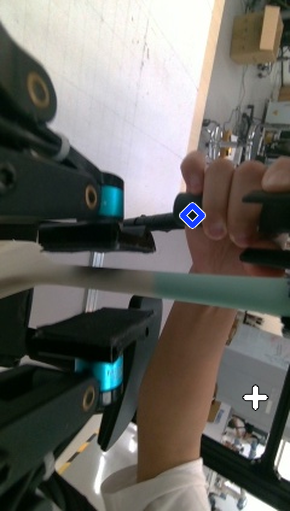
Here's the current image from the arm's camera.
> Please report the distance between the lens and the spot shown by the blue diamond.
It's about 0.18 m away.
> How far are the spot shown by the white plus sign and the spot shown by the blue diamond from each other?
4.36 m or so.
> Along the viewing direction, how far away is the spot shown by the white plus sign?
Maybe 3.71 m.
